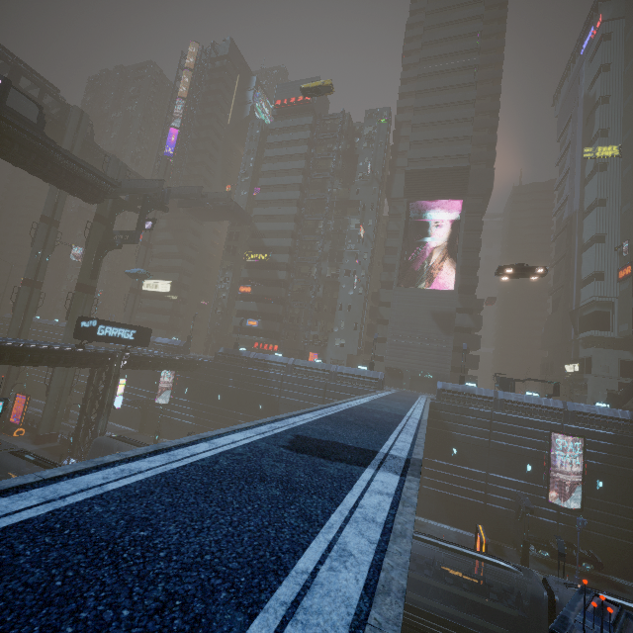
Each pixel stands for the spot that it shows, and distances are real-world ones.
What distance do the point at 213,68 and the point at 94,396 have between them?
77.5 metres

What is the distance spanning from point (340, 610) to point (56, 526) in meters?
3.06

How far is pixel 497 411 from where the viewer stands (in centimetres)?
3256

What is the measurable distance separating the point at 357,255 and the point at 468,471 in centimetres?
3517

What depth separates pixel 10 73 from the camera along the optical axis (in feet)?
131

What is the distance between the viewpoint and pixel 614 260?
47.4 meters

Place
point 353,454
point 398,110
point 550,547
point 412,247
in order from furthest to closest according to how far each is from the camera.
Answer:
1. point 412,247
2. point 398,110
3. point 550,547
4. point 353,454

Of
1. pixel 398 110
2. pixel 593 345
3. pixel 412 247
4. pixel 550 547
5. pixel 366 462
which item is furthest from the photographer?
pixel 412 247

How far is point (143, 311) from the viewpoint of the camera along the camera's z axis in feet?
225

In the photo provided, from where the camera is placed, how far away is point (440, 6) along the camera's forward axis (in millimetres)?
52188

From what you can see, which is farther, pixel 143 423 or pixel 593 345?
pixel 593 345

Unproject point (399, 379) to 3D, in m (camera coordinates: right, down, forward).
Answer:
(12.36, 9.40, 47.38)

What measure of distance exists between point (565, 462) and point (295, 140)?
6176 cm

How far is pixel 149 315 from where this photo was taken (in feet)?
217

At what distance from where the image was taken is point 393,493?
5.87 metres

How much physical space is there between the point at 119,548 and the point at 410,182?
5469 centimetres

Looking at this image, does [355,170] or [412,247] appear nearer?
[355,170]

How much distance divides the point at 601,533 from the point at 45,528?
41109 mm

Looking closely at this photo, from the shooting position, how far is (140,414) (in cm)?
4766

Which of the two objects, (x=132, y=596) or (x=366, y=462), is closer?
(x=132, y=596)

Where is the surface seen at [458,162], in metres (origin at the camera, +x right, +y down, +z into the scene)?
(20.92, -22.67, 46.66)

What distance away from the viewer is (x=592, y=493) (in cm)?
2872

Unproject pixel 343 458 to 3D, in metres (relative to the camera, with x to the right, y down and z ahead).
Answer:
(0.64, 3.34, 7.46)
